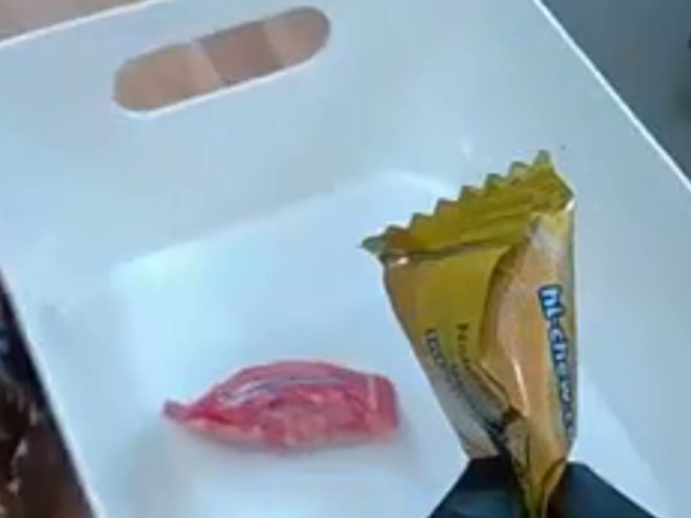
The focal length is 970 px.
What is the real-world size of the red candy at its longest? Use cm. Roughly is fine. roughly 6 centimetres
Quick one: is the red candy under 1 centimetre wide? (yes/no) no
